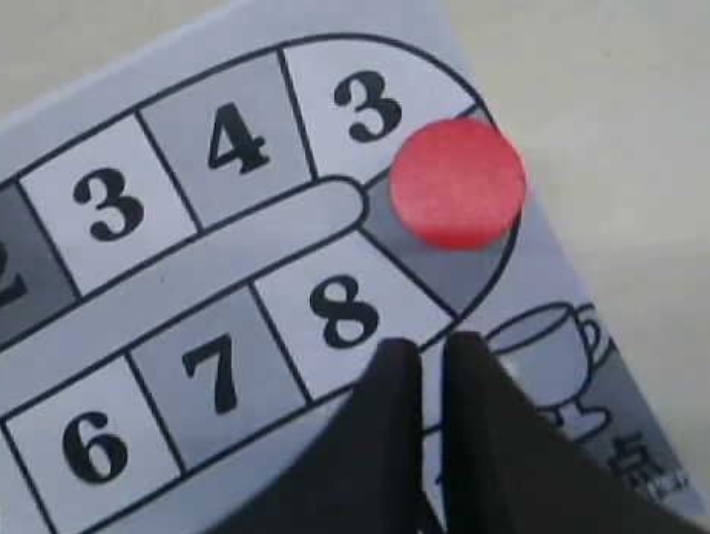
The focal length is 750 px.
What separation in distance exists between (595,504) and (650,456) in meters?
0.18

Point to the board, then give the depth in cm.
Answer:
[111,207], 25.1 cm

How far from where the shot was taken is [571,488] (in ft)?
0.24

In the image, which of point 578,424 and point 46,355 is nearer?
point 578,424

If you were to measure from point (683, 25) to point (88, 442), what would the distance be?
230mm

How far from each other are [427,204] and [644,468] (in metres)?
0.12

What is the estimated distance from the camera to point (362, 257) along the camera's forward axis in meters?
0.24

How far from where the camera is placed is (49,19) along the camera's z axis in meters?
0.25

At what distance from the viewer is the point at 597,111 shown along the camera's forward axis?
23.1 cm

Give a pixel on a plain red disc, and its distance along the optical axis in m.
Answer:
(459, 184), 0.183 m

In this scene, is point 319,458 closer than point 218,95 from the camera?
Yes

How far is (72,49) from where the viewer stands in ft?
0.82

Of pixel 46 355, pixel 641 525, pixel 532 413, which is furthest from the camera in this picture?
pixel 46 355

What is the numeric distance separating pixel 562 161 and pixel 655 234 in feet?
0.12

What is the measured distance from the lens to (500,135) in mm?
182

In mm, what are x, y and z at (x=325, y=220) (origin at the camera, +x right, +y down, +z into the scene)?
(-9, -15, 243)

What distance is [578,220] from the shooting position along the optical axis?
0.763 ft

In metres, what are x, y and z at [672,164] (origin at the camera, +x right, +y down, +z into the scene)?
(0.098, -0.032, 0.229)

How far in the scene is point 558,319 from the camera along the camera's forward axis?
0.769 ft
